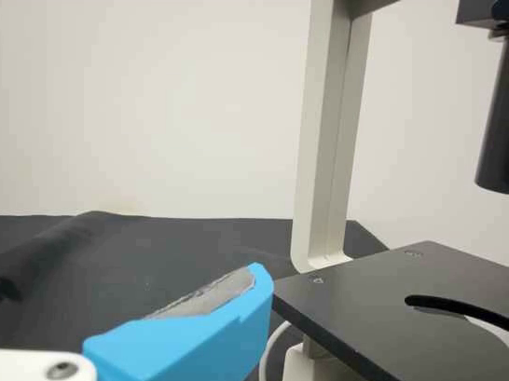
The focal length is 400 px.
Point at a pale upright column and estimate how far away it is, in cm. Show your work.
Position in the image: (327, 130)
Opposite edges: (299, 133), (356, 138)
Size in pixels = √((356 − 299)² + (138 − 133)²) = 57 px
Physical size ≈ 4.7 cm
Depth = focal length × physical size ÷ size in pixels = 400 × 4.7 ÷ 57 = 33.0 cm
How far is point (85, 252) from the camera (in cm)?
79.0
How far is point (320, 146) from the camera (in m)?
0.317
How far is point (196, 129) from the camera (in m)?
0.893
